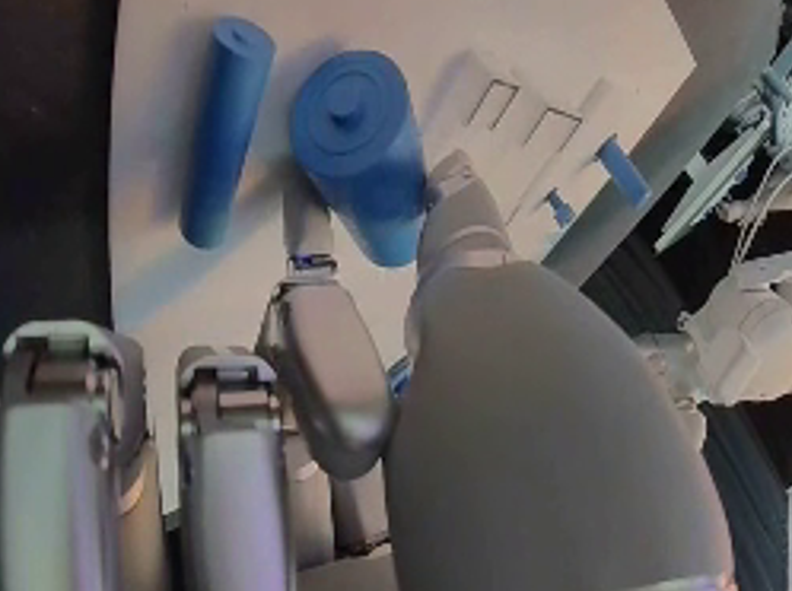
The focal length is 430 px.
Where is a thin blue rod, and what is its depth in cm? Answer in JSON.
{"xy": [224, 128], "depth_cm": 8.6}
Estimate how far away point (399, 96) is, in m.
0.101
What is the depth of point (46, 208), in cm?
8.7
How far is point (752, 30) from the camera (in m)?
0.333
